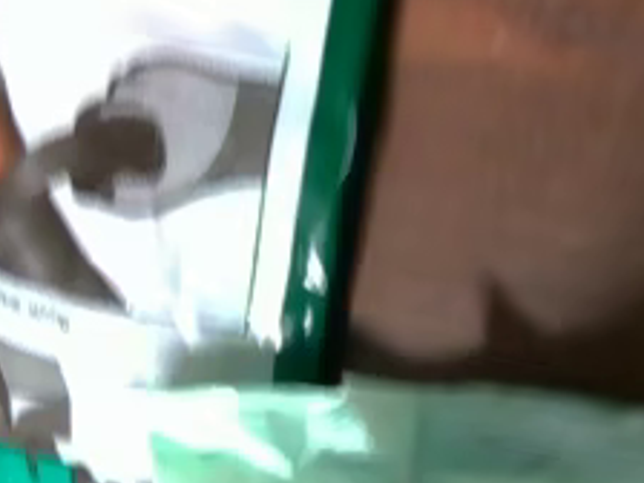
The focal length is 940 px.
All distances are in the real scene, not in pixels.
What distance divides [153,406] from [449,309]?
0.040m

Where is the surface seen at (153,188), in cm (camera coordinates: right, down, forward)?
(-2.1, -0.7, 12.8)

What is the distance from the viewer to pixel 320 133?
122 millimetres

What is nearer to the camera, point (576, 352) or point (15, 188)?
point (576, 352)

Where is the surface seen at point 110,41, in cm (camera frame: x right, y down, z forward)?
(-2.7, -2.6, 13.1)

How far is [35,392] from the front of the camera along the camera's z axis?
0.140 m

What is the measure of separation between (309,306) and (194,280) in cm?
1.6

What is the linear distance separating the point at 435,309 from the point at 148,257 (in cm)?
3.9

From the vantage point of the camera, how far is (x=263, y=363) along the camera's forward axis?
127 mm

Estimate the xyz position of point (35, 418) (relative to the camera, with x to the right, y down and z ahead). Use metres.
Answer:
(-0.041, 0.026, 0.141)

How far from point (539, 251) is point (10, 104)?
7.8cm

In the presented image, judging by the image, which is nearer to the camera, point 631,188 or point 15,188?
point 631,188

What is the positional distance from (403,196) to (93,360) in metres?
0.049

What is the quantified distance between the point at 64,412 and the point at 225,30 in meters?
0.058

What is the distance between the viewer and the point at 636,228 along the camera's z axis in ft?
0.345

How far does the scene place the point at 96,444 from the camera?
13.5cm

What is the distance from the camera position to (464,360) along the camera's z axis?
0.119 meters

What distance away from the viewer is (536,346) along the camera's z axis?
113 mm

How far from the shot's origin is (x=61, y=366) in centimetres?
13.7

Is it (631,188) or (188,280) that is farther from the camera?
(188,280)

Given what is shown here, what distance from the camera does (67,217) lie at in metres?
0.135
